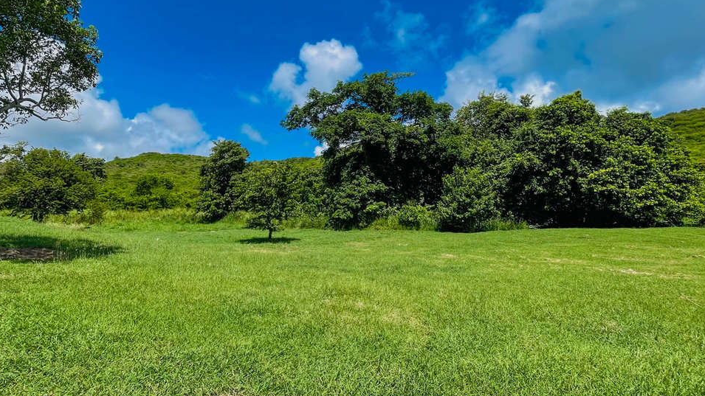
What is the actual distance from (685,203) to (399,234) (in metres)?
14.7

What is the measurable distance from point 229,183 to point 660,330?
25.4 m

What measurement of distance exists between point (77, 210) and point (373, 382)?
24195 millimetres

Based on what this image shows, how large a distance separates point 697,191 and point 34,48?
27.6 meters

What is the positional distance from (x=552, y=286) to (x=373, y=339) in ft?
13.5

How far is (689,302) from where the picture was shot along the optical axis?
5.16 meters

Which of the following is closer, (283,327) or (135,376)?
(135,376)

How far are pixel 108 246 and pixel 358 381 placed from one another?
9.15 metres

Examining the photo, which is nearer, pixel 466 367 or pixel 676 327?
pixel 466 367

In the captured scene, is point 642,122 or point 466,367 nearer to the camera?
point 466,367

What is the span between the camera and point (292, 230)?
19.0 m

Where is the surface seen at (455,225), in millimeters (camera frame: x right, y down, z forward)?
(5417, 1465, 18160)

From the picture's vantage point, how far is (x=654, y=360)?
3276 mm

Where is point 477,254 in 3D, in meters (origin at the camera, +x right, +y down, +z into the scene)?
(3.59, 1.63, 9.86)

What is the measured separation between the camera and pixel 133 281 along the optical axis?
501 centimetres

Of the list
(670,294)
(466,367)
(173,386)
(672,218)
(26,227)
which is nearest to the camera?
(173,386)

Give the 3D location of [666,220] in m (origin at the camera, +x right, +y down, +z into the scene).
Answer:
(15.95, 1.12, 18.09)

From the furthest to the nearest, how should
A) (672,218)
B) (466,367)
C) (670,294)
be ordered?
(672,218) > (670,294) > (466,367)

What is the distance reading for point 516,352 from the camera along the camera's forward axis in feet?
10.8

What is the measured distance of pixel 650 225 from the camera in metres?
18.1

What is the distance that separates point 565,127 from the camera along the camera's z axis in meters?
18.8

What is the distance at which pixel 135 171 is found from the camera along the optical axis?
55020 mm

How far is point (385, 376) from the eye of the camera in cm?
276
